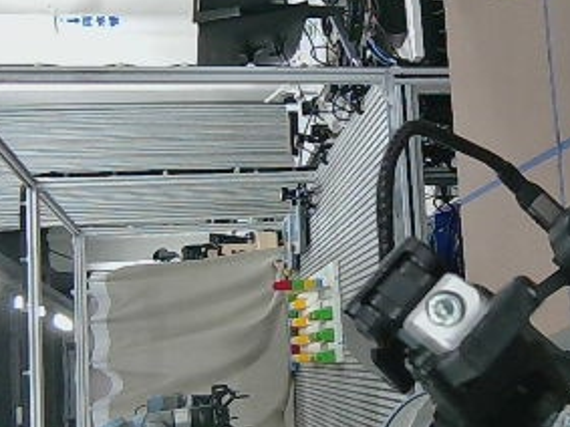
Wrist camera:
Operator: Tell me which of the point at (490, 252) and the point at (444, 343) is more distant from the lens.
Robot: point at (490, 252)
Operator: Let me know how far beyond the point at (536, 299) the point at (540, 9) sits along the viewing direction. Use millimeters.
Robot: 746
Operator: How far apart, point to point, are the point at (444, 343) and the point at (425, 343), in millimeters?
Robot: 6
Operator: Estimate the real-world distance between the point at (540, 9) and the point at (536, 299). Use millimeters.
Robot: 818
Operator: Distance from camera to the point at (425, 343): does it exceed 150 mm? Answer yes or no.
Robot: yes
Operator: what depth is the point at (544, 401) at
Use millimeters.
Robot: 284
